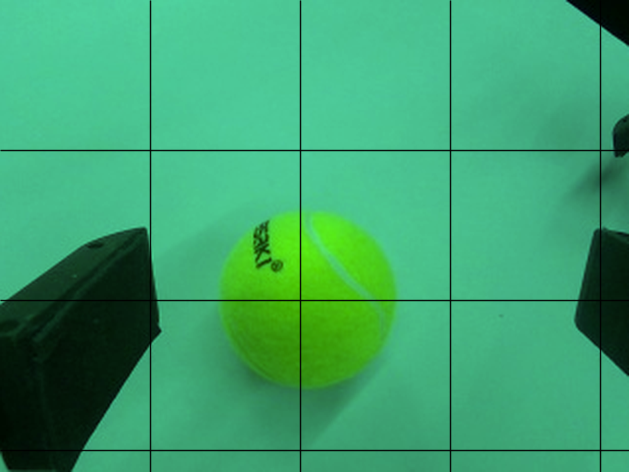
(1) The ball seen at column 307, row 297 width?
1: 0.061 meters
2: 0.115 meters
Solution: 1
